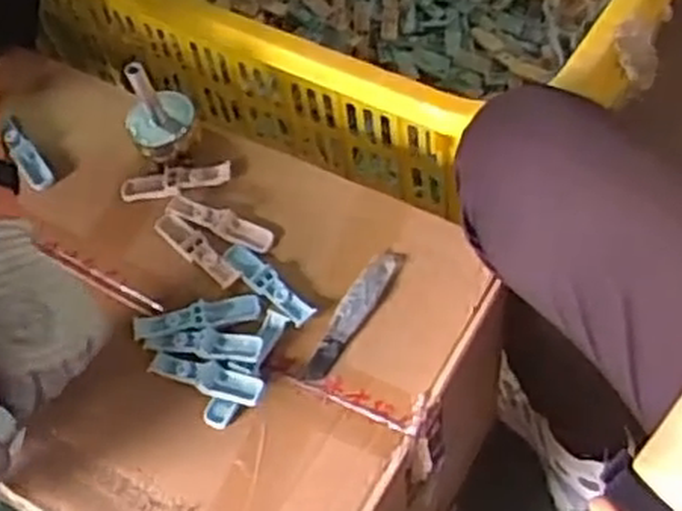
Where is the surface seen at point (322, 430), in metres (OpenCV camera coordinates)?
(-0.013, 0.126, 0.619)

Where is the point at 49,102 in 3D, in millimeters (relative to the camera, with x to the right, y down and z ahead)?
(-279, -147, 816)

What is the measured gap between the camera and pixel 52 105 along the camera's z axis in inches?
32.00

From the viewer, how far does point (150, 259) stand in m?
0.713

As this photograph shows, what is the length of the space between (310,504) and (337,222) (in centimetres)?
23.8

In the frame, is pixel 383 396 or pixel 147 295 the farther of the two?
pixel 147 295

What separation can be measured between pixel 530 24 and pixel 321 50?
1.753 ft

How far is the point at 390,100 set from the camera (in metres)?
0.722

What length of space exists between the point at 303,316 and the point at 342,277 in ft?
0.165

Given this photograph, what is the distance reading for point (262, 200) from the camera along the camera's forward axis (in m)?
0.734

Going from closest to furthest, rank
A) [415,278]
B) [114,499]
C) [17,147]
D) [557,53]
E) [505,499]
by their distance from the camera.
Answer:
[114,499] < [415,278] < [17,147] < [505,499] < [557,53]

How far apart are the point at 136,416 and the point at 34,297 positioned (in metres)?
0.115

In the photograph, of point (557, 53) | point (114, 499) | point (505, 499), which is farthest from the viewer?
point (557, 53)

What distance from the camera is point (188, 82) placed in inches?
37.82

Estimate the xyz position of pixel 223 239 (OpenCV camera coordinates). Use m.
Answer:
(-0.098, -0.013, 0.711)

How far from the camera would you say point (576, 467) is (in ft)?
2.785

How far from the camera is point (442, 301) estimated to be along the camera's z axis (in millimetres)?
666

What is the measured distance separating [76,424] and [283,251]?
8.23 inches

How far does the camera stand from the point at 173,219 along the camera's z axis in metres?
0.724

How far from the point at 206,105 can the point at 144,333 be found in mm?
383

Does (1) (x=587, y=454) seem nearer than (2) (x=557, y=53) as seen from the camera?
Yes

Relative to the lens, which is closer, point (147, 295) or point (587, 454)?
point (147, 295)

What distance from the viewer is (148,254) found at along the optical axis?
715mm
